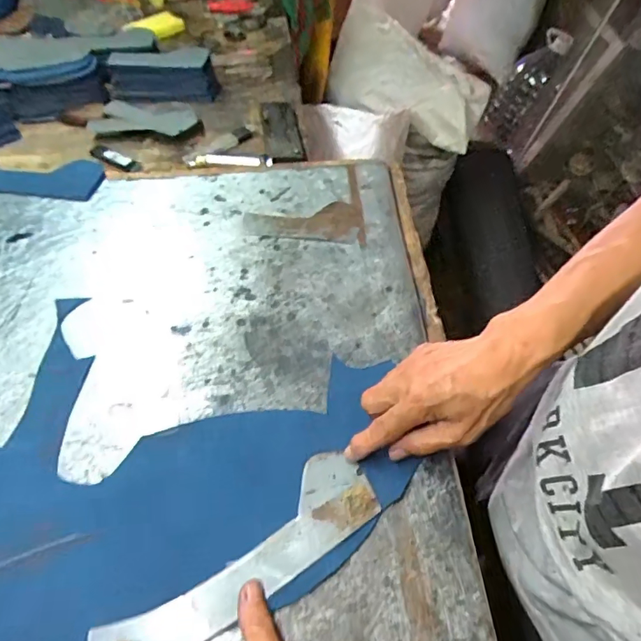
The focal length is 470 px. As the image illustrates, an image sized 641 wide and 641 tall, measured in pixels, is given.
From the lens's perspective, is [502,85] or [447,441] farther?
[502,85]

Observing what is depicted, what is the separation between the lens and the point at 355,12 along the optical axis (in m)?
1.22

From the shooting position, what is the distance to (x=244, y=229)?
1.801 feet

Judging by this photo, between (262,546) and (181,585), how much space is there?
0.06 meters

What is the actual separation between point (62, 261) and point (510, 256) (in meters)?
1.63

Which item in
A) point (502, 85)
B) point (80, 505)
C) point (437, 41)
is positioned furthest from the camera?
point (437, 41)

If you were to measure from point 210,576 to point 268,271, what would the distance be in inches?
11.78

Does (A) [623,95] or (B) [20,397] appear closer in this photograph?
(B) [20,397]

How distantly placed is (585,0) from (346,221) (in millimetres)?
1828

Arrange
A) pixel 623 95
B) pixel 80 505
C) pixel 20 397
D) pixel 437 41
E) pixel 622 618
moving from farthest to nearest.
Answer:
pixel 437 41
pixel 623 95
pixel 20 397
pixel 80 505
pixel 622 618

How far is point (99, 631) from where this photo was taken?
321mm

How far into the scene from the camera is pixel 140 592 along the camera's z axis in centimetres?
33.6

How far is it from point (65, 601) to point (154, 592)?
0.06 m

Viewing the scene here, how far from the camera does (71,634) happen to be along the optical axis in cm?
31.9

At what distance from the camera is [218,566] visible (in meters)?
0.35

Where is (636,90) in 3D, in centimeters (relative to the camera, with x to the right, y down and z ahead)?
(97.4, -71.1, 143.9)

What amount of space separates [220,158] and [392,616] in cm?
55.8

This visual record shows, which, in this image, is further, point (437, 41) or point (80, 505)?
point (437, 41)

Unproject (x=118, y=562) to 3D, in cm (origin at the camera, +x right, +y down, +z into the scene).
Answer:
(-15.0, 18.0, 34.6)

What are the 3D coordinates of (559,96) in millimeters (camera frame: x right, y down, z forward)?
(793, -744, 1549)

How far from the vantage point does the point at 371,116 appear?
0.93 metres

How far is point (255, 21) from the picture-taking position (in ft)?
3.11

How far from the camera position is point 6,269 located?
1.672 ft
